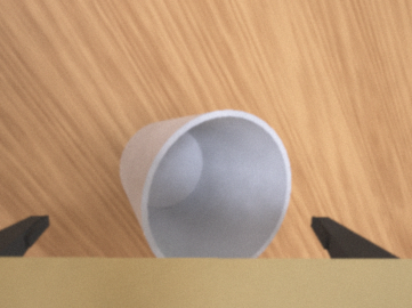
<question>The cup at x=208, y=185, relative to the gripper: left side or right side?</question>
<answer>right</answer>
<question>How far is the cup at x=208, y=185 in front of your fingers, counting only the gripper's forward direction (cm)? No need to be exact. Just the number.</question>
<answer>11</answer>
